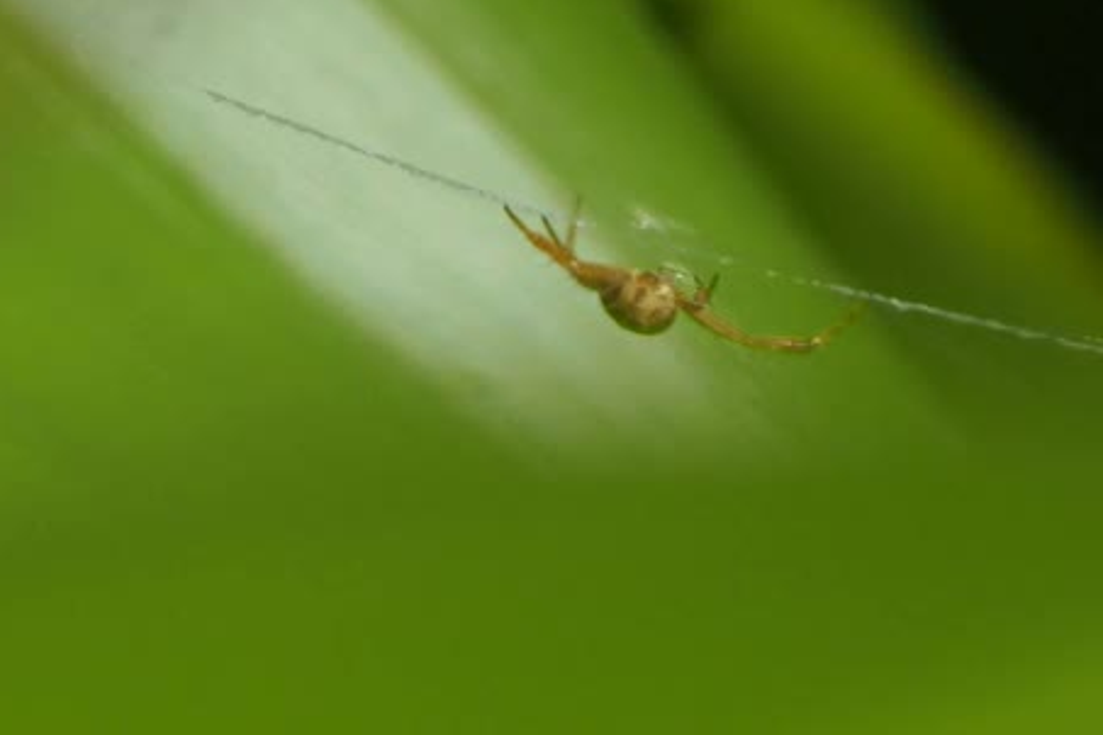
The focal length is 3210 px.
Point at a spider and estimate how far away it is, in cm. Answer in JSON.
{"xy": [658, 295], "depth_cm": 14.8}
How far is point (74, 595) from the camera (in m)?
0.139
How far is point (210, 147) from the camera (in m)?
0.146
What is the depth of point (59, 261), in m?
0.143
